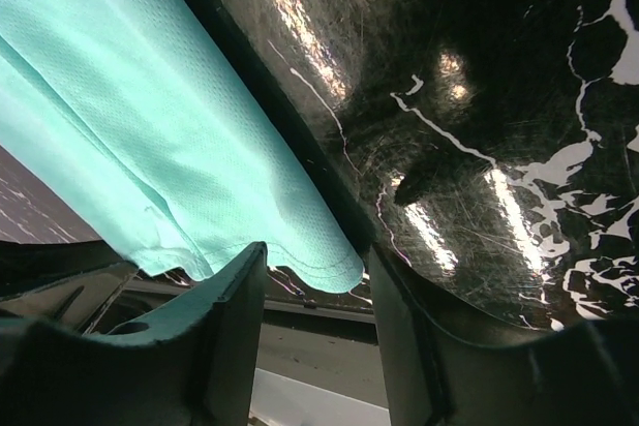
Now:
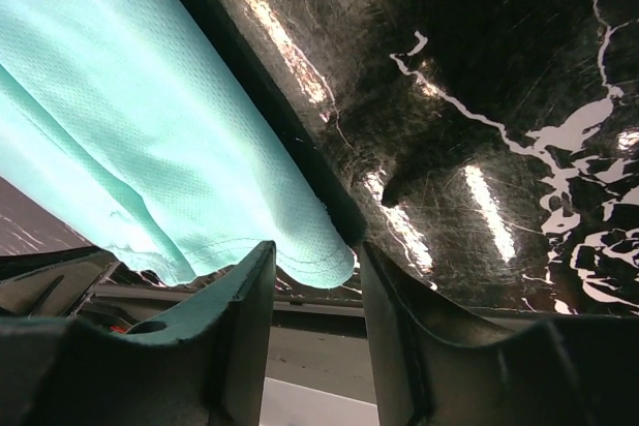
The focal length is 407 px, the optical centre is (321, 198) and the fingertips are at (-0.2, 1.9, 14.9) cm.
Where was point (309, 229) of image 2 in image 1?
[319, 236]
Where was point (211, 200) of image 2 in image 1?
[229, 204]
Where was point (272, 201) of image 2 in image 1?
[284, 208]
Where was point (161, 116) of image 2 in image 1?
[184, 126]
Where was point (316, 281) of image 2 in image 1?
[326, 286]
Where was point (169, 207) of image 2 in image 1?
[190, 210]
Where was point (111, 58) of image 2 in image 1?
[139, 73]
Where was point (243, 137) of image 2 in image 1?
[258, 149]
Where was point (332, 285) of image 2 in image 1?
[341, 291]
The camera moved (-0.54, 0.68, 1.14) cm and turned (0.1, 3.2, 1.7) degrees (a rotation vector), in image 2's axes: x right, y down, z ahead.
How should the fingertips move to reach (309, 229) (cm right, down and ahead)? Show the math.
Same point in image 1: (319, 236)
Lens distortion: small
Without the rotation = (319, 236) rotated by (-0.1, -3.2, -1.7) degrees = (297, 237)
Parallax in x = 297 - 309 = -12 px
Pixels from centre = 297 - 321 = -24 px
Depth = (focal length * move right - pixels from centre * move ahead) / parallax = (407 * (-0.54) - (-24) * 1.14) / (-12) = (-219.78 - (-27.36)) / (-12) = -192.42 / (-12) = 16.0 cm
Right of the camera = (x - centre x) * depth / focal length = (309 - 321) * 16.0 / 407 = -0.5 cm
Down from the camera = (y - centre y) * depth / focal length = (229 - 198) * 16.0 / 407 = 1.2 cm
Offset = (right, down, depth) - fingertips = (-0.5, 1.2, 16.0) - (-0.2, 1.9, 14.9) = (-0.3, -0.7, 1.1) cm
Would the fingertips close on that exact spot? maybe
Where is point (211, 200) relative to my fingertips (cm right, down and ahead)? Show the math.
Same point in image 1: (229, 204)
Lens distortion: small
Without the rotation = (229, 204) rotated by (-0.1, -3.2, -1.7) degrees = (205, 208)
Parallax in y = 208 - 200 = 8 px, too small to triangulate
Estimated depth: about 17.4 cm
Right of the camera = (x - centre x) * depth / focal length = (211 - 321) * 17.4 / 407 = -4.7 cm
Down from the camera = (y - centre y) * depth / focal length = (200 - 198) * 17.4 / 407 = 0.1 cm
Offset = (right, down, depth) - fingertips = (-4.7, 0.1, 17.4) - (-0.2, 1.9, 14.9) = (-4.5, -1.8, 2.5) cm
Would the fingertips close on that exact spot? no
